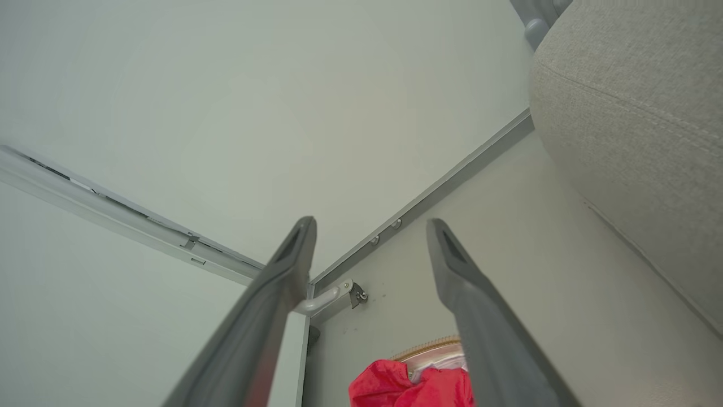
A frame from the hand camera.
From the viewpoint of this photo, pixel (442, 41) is 55.0 cm away.
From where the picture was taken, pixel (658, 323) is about 35.6 cm away.
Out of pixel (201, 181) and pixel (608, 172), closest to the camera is pixel (608, 172).
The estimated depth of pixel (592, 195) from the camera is 34.5 cm.
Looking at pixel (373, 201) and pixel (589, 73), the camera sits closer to pixel (589, 73).
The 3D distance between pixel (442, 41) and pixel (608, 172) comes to 42.4 cm.
